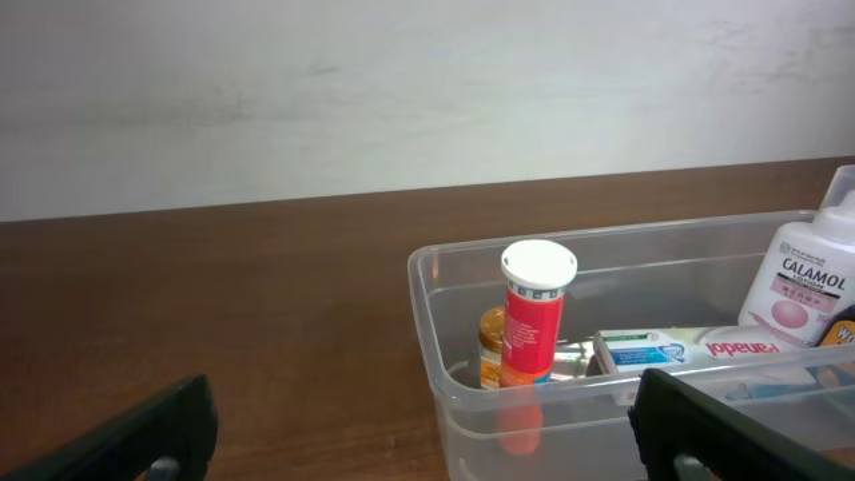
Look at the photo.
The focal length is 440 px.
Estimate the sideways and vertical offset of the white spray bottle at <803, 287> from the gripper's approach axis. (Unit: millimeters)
266 mm right, 91 mm down.

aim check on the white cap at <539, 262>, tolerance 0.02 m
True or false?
False.

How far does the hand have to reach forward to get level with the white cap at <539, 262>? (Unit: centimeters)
About 10.7 cm.

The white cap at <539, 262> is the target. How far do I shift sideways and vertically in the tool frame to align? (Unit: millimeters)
52 mm right, 26 mm down.

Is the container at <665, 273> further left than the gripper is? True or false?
False.

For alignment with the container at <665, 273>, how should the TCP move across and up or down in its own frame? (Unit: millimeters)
184 mm right, 97 mm down.

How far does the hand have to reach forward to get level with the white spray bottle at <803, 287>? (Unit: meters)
About 0.189 m.

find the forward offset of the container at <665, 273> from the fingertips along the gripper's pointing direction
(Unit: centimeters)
About 21.9 cm.

